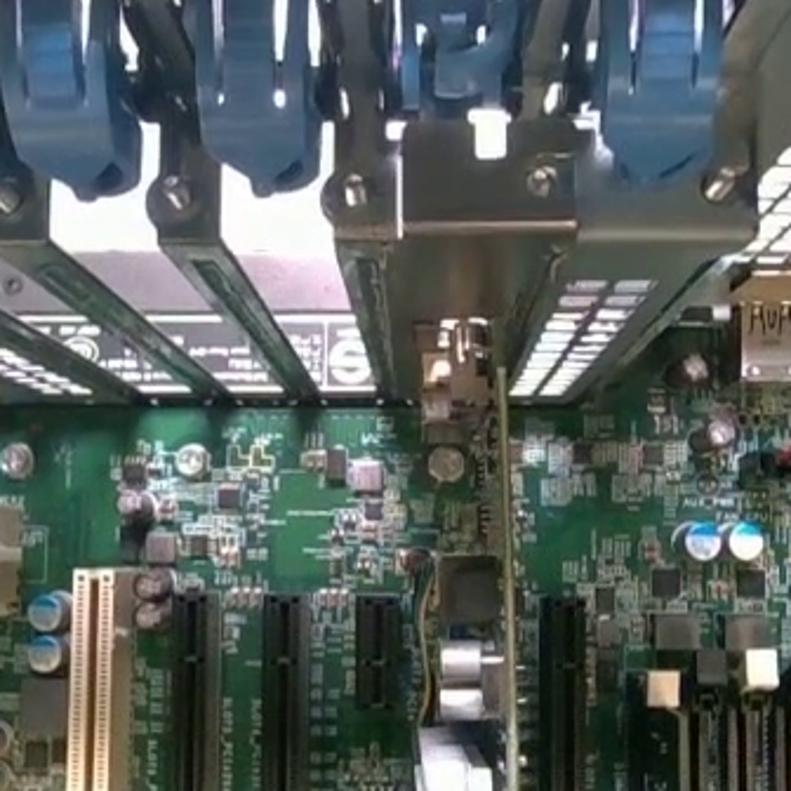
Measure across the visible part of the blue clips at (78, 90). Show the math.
True span ≈ 1.2 cm
Opposite edges: (6, 104), (121, 82)
Span in pixels = sqrt((121 - 6)^2 + (104 - 82)^2) = 117 px
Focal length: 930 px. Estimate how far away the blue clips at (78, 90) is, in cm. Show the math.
Distance = focal length * true span / span in pixels = 930 * 1.2 / 117 = 9.5 cm
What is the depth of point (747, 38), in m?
0.094
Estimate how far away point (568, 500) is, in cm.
21.1
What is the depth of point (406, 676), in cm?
20.9
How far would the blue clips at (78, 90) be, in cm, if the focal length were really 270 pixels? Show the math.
Distance = focal length * true span / span in pixels = 270 * 1.2 / 117 = 2.8 cm
